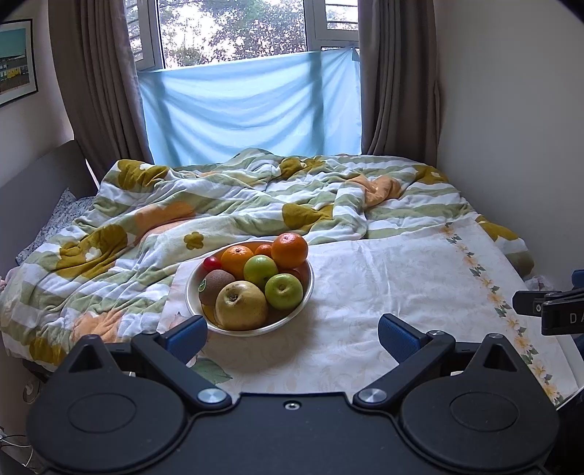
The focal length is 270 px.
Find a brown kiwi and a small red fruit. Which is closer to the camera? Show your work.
Brown kiwi: pixel (210, 287), depth ≈ 37.7 cm
Small red fruit: pixel (211, 262), depth ≈ 42.3 cm
Depths: 37.7 < 42.3
Closer: brown kiwi
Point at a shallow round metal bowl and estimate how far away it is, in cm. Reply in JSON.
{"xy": [278, 319], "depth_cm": 35.9}
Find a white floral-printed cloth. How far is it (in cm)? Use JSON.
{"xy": [420, 276], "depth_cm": 42.2}
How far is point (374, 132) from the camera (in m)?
1.388
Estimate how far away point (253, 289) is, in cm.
34.5
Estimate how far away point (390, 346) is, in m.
0.118
